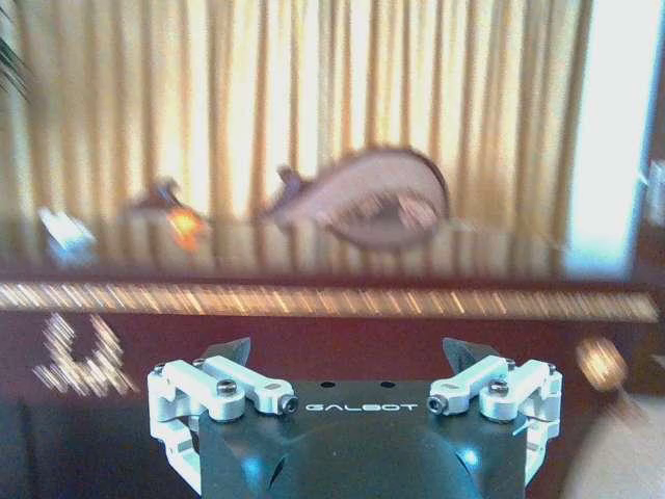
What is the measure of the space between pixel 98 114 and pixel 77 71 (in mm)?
263

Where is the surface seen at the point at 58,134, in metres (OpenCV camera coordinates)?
(-1.609, -0.701, 2.404)

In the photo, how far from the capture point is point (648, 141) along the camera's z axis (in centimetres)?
163.7

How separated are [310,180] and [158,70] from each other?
1.22 metres

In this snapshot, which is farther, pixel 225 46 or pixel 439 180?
pixel 225 46

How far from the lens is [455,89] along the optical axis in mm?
2463

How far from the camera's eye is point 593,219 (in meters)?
1.98

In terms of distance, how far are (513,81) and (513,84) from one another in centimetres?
1.9

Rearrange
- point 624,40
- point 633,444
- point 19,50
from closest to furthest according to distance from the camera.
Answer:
point 633,444, point 624,40, point 19,50

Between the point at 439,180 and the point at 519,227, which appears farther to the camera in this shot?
the point at 519,227

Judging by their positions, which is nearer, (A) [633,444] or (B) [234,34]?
(A) [633,444]

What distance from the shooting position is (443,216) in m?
1.97

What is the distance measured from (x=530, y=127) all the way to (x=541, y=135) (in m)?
0.09

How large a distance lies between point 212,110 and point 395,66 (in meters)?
1.13

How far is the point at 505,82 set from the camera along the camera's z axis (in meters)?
2.47

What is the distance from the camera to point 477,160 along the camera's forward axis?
254.0 centimetres

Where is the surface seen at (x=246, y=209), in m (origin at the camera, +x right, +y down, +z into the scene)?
(-0.503, -0.263, 2.517)

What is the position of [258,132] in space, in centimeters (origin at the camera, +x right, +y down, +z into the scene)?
(-42.3, -72.2, 245.3)

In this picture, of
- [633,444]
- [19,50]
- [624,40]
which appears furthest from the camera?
[19,50]

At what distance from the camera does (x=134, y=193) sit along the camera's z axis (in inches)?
97.83

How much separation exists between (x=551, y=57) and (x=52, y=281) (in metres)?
2.90

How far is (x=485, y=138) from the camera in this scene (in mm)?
2526

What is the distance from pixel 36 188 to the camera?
2.45 metres
